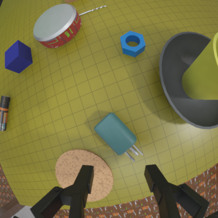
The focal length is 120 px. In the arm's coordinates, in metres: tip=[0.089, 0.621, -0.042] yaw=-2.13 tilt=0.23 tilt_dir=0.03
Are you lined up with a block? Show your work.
Block: at (18, 57)
Spot straight below the gripper: (121, 154)
Error right in the picture ≈ -0.167 m
Error up in the picture ≈ 0.146 m
Picture right, in the arm's axes = (cos(yaw), sin(yaw)) = (cos(-2.13), sin(-2.13)) = (-0.531, -0.848)
Picture up, in the arm's axes = (-sin(yaw), cos(yaw)) = (0.848, -0.531)
Move = error right × picture right + error up × picture up = -0.167 × (-0.531, -0.848) + 0.146 × (0.848, -0.531) = (0.212, 0.064) m
Target = tip + move = (0.089, 0.621) + (0.212, 0.064) = (0.301, 0.685) m
Length of the move = √(0.212² + 0.064²) = 0.221 m
Lined up (within 0.02 m)? 0.221 ≥ 0.02, so no
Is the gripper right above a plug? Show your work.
Plug: at (117, 135)
Spot straight below the gripper: (121, 154)
Error right in the picture ≈ -0.005 m
Error up in the picture ≈ 0.032 m
Picture right, in the arm's axes = (cos(yaw), sin(yaw)) = (cos(-2.13), sin(-2.13)) = (-0.531, -0.848)
Picture up, in the arm's axes = (-sin(yaw), cos(yaw)) = (0.848, -0.531)
Move = error right × picture right + error up × picture up = -0.005 × (-0.531, -0.848) + 0.032 × (0.848, -0.531) = (0.030, -0.013) m
Target = tip + move = (0.089, 0.621) + (0.030, -0.013) = (0.119, 0.608) m
Length of the move = √(0.030² + (-0.013)²) = 0.033 m
Lined up (within 0.02 m)? 0.033 ≥ 0.02, so no
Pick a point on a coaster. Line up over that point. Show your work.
Coaster: at (73, 166)
Spot straight below the gripper: (121, 154)
Error right in the picture ≈ -0.072 m
Error up in the picture ≈ -0.025 m
Picture right, in the arm's axes = (cos(yaw), sin(yaw)) = (cos(-2.13), sin(-2.13)) = (-0.531, -0.848)
Picture up, in the arm's axes = (-sin(yaw), cos(yaw)) = (0.848, -0.531)
Move = error right × picture right + error up × picture up = -0.072 × (-0.531, -0.848) + (-0.025) × (0.848, -0.531) = (0.017, 0.074) m
Target = tip + move = (0.089, 0.621) + (0.017, 0.074) = (0.106, 0.695) m
Length of the move = √(0.017² + 0.074²) = 0.076 m
Lined up before moving (within 0.02 m)? 0.076 ≥ 0.02, so no
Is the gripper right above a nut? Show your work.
Nut: at (134, 38)
Spot straight below the gripper: (121, 154)
Error right in the picture ≈ 0.017 m
Error up in the picture ≈ 0.164 m
Picture right, in the arm's axes = (cos(yaw), sin(yaw)) = (cos(-2.13), sin(-2.13)) = (-0.531, -0.848)
Picture up, in the arm's axes = (-sin(yaw), cos(yaw)) = (0.848, -0.531)
Move = error right × picture right + error up × picture up = 0.017 × (-0.531, -0.848) + 0.164 × (0.848, -0.531) = (0.130, -0.102) m
Target = tip + move = (0.089, 0.621) + (0.130, -0.102) = (0.219, 0.519) m
Length of the move = √(0.130² + (-0.102)²) = 0.165 m
Lined up (within 0.02 m)? 0.165 ≥ 0.02, so no
